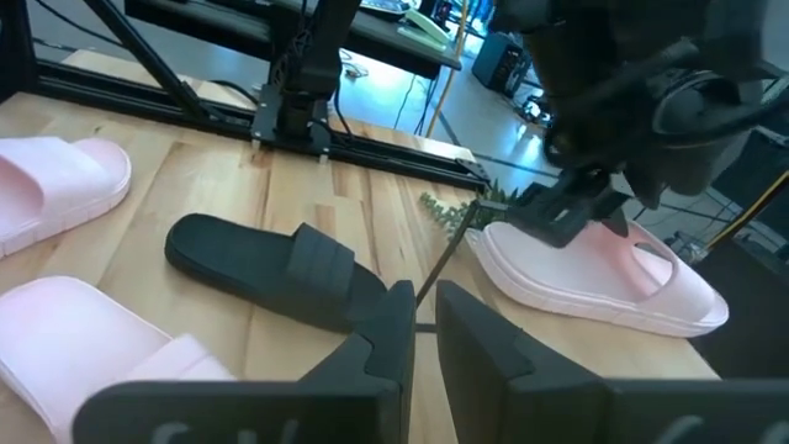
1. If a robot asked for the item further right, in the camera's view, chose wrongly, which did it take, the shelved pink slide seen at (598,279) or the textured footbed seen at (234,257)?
the textured footbed
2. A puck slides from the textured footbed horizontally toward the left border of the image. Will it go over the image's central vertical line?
no
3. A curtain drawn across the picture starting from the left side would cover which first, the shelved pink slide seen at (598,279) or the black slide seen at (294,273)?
the black slide
